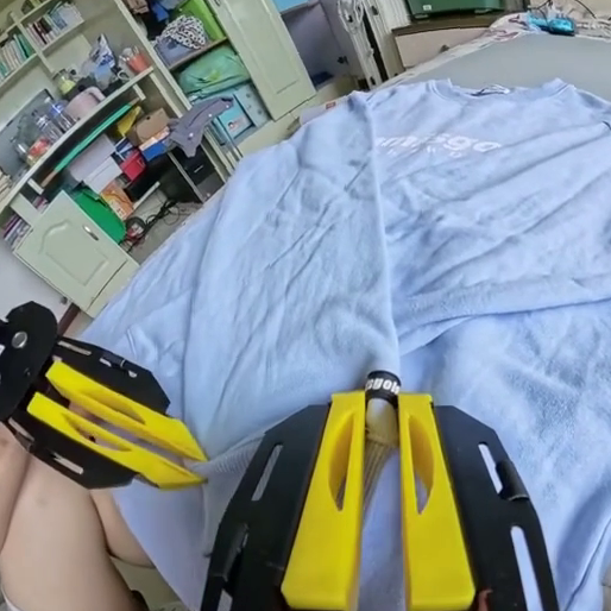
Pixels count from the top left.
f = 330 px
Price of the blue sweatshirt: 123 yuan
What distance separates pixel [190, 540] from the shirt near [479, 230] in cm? 31.8 cm
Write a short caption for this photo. Two yellow and black grippers work on a light blue garment in a cluttered room.
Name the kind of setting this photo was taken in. A cluttered room in a home
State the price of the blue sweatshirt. 123 yuan
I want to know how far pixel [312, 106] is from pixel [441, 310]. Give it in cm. 287.4 cm
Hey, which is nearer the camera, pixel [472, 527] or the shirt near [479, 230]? pixel [472, 527]
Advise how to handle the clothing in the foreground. Pinch the fabric gently by its edges and lift it slowly so that it doesn't snag or stretch.
